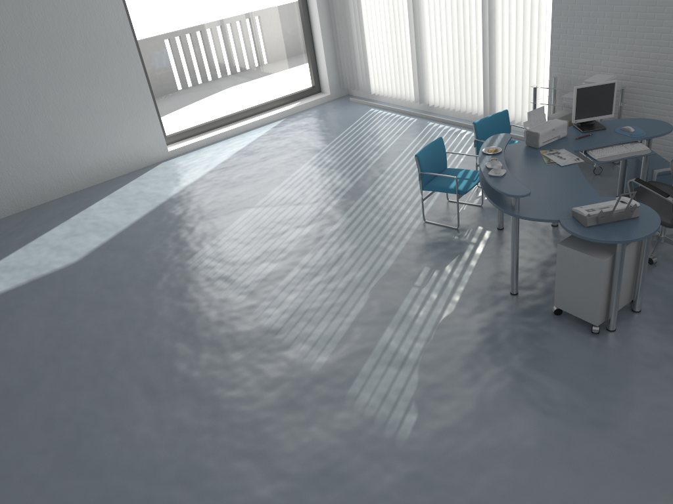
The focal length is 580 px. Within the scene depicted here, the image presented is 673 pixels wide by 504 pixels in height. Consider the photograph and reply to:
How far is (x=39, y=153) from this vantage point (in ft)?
24.7

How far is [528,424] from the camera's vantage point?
3474 mm

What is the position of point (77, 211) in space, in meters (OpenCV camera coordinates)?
(-3.25, -0.51, 7.33)

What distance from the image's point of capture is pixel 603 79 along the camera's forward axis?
5.82m

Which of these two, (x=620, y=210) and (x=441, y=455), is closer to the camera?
(x=441, y=455)

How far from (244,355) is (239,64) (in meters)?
6.06

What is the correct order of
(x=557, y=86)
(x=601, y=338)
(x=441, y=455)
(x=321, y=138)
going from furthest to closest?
(x=321, y=138)
(x=557, y=86)
(x=601, y=338)
(x=441, y=455)

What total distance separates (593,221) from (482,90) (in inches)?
169

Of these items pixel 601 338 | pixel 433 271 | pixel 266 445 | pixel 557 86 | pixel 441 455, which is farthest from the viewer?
pixel 557 86

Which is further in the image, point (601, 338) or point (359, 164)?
point (359, 164)

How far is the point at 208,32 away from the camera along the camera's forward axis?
8655 mm

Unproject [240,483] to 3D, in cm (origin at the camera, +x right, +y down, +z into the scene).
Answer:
(-56, 136, 341)

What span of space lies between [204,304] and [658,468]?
11.7 ft

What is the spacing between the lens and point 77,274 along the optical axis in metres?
5.90

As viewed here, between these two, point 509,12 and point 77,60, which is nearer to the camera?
point 509,12

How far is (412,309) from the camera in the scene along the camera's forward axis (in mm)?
4607

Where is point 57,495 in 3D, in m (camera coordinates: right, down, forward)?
(-1.69, 1.47, 3.53)

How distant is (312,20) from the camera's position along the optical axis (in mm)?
9482

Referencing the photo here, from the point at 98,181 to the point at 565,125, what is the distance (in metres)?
6.09

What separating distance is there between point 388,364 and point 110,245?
3.74 metres

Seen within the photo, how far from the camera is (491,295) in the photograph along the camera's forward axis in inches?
182

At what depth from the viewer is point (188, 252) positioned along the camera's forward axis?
19.6 ft

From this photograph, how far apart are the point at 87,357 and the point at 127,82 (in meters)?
4.58
